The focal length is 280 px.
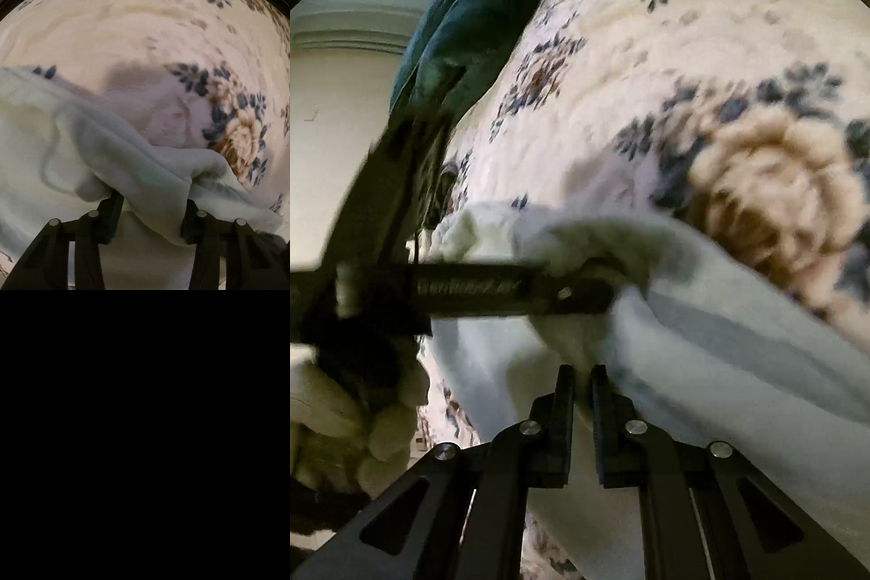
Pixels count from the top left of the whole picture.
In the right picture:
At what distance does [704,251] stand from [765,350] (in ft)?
0.161

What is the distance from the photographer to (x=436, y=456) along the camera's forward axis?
61mm

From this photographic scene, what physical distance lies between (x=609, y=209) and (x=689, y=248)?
5.9cm

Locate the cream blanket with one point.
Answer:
[672,67]

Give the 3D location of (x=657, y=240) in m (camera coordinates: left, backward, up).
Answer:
(-0.037, -0.130, 0.024)

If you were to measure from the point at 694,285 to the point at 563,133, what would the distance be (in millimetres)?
177

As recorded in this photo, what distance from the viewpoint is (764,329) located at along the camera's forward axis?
8.9 centimetres

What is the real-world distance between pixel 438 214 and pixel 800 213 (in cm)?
63.1

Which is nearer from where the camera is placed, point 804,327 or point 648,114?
point 804,327

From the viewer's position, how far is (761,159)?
0.095 meters

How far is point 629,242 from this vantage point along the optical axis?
141mm

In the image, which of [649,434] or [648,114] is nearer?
[649,434]

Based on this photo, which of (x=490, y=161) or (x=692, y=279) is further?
(x=490, y=161)

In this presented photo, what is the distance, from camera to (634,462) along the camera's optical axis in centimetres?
6.8

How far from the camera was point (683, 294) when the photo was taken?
11.9 centimetres

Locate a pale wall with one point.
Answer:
(293, 156)

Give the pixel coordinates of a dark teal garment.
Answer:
(449, 45)

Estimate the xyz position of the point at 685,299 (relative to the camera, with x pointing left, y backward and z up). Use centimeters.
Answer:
(-4.6, -11.8, -0.4)

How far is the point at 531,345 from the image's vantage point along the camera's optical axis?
155 millimetres

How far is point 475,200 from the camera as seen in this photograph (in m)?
0.365

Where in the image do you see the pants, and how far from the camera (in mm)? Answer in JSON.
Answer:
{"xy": [761, 357], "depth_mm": 87}
